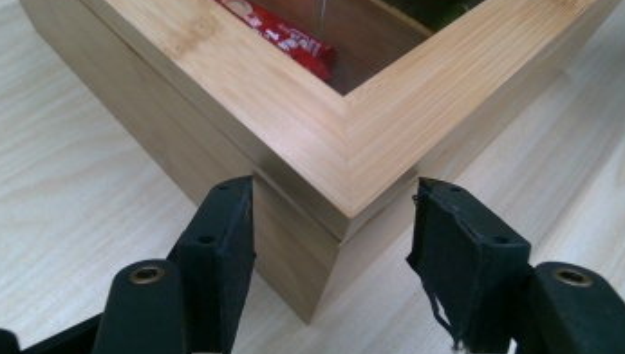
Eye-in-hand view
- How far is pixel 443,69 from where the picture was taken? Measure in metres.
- ~0.105 m
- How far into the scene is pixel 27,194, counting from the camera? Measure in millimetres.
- ~167 mm
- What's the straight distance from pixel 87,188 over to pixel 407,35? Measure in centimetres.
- ~14.8 cm
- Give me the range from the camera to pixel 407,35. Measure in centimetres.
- ~13.8 cm
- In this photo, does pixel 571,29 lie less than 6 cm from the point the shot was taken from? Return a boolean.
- false
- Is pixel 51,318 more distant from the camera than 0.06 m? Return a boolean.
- true
